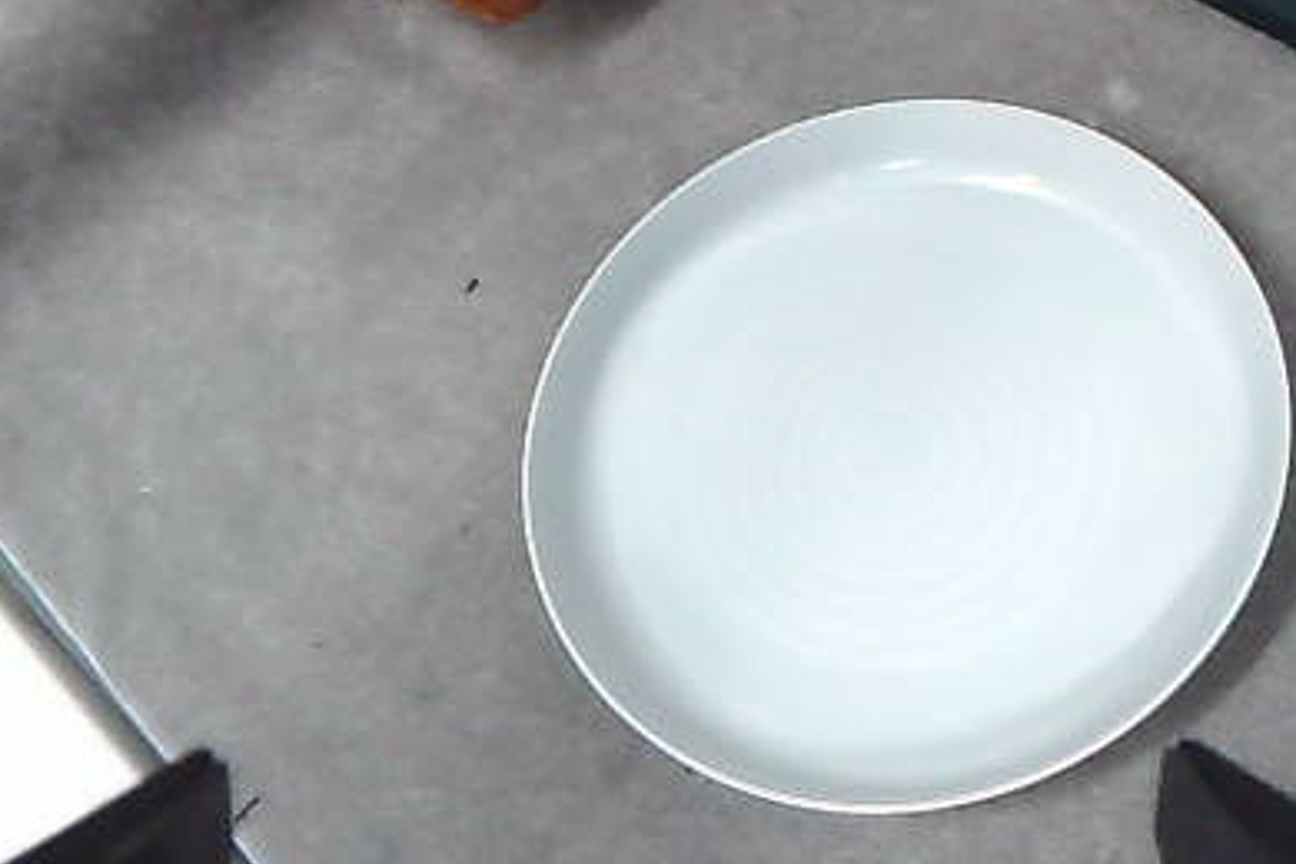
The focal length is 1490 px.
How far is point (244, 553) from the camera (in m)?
0.431
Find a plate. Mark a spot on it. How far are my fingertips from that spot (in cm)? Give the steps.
Where the fingertips would meet: at (706, 793), depth ≈ 12.3 cm
Plate: at (908, 456), depth ≈ 37.2 cm
Forward = object depth − fingertip depth = 37.2 − 12.3 = 24.9 cm
Right of the fingertips ≈ 5.2 cm
Down from the fingertips ≈ -2.4 cm
Total distance = √(forward² + right² + down²) = √(24.9² + 5.2² + (-2.4)²) = 25.6 cm
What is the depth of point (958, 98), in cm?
41.3
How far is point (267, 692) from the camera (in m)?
0.410
